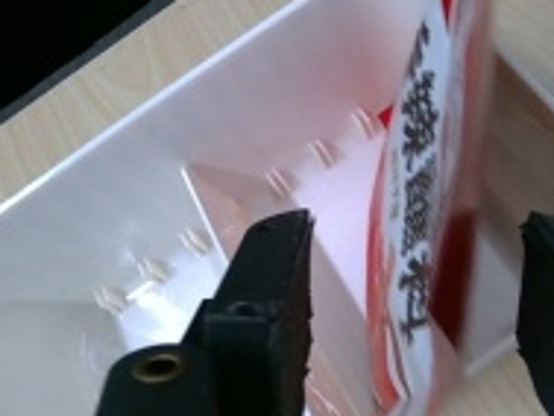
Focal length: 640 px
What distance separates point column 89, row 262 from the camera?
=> around 304 millimeters
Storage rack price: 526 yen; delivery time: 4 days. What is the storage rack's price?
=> 526 yen
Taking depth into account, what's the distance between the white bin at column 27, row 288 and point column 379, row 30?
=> around 192 millimeters
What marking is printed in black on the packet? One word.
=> Characters
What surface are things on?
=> They are on a light wood-look surface.
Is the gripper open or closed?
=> It's open.
